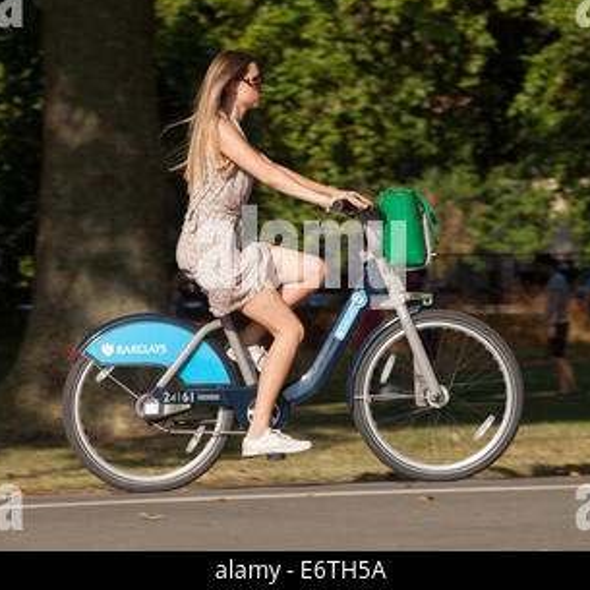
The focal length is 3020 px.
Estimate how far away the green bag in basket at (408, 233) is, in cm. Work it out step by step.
Opposite edges: (408, 188), (409, 270)
Actual span ≈ 37.8 cm
Span in the image = sqrt((409 - 408)^2 + (270 - 188)^2) = 82 px
Depth = focal length * actual span / span in the image = 3020 * 37.8 / 82 = 1392.1 cm
